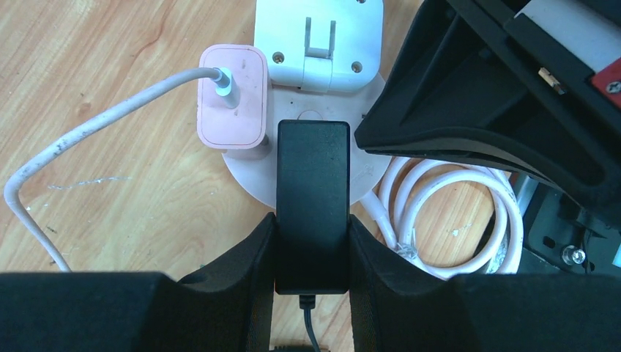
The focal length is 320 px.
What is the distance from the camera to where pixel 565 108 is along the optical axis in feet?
0.225

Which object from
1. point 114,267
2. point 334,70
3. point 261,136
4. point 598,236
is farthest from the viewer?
point 598,236

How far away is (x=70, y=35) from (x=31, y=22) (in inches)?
0.82

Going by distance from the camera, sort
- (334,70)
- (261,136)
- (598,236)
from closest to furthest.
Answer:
(261,136), (334,70), (598,236)

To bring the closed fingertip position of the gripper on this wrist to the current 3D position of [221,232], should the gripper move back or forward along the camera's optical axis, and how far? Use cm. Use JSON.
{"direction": "forward", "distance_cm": 4.3}

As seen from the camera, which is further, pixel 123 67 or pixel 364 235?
pixel 123 67

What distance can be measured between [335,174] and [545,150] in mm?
68

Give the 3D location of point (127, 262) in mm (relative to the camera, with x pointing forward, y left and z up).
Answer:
(184, 111, -49)

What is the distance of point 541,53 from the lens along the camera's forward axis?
70 mm

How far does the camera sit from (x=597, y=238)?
0.731 ft

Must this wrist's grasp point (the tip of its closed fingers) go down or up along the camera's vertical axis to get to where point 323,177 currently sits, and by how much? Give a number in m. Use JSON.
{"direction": "up", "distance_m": 0.019}

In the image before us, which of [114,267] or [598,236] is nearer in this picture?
[114,267]

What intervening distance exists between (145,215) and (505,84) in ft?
0.624

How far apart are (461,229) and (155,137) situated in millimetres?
207

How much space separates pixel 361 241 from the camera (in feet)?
0.345

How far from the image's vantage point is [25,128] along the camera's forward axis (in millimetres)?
179

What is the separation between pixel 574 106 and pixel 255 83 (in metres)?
0.102

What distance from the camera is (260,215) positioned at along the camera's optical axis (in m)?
0.196

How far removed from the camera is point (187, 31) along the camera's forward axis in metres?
0.194

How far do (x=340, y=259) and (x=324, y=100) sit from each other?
3.44 inches

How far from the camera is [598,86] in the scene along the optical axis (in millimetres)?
60

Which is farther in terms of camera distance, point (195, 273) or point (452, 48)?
point (452, 48)

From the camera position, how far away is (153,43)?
19.0 centimetres

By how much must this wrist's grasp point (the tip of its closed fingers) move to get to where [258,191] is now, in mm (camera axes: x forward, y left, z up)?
(26, 31, 12)

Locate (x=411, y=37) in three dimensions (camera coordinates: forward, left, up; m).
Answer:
(0.131, -0.040, 0.059)

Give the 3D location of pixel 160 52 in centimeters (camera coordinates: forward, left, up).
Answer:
(19.1, 9.5, 7.7)

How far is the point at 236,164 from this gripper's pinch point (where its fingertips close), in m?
0.054
